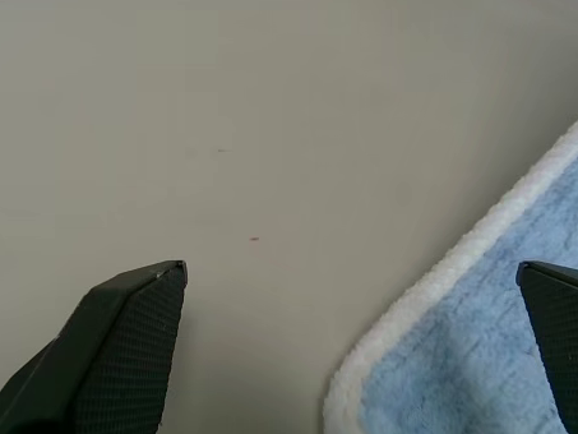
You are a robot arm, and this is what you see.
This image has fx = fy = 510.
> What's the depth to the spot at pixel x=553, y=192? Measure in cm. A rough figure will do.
16 centimeters
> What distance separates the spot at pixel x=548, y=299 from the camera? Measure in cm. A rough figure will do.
9 centimeters
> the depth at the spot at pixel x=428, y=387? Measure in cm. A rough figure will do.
12 centimeters
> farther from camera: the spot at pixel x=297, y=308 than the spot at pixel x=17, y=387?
Yes
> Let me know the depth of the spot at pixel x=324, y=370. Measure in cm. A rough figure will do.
13 centimeters
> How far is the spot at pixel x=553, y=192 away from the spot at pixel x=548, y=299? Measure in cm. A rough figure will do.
8 centimeters
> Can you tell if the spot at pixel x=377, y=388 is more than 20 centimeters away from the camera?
No
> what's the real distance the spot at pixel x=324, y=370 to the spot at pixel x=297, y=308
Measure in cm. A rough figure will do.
2 centimeters
